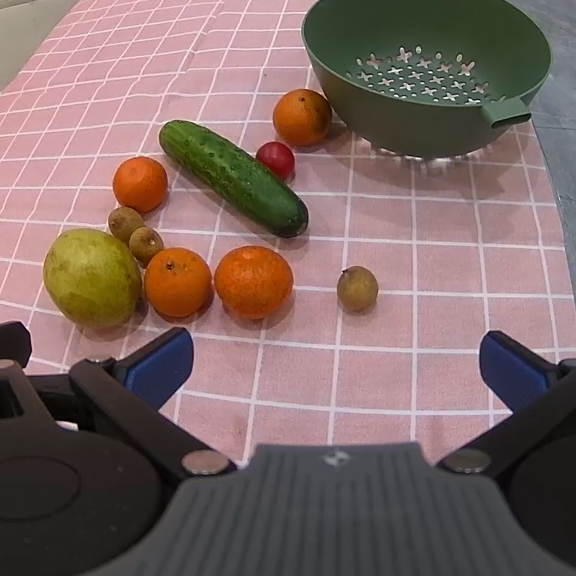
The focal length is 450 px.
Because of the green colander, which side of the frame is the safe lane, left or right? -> Left
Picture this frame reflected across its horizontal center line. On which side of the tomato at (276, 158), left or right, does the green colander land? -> Right
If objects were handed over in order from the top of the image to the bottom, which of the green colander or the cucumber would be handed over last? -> The cucumber
